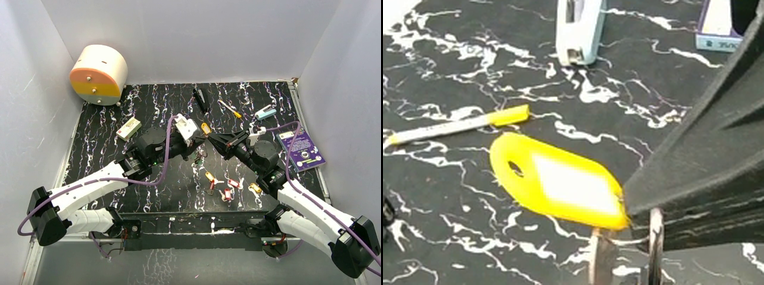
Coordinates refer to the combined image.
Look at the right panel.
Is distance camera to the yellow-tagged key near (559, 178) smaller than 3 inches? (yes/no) no
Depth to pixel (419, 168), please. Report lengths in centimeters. 55.9
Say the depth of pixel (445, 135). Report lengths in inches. 22.9
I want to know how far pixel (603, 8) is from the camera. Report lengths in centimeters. 64.0
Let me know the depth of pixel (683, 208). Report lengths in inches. 5.6
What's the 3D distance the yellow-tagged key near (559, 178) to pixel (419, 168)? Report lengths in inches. 17.5
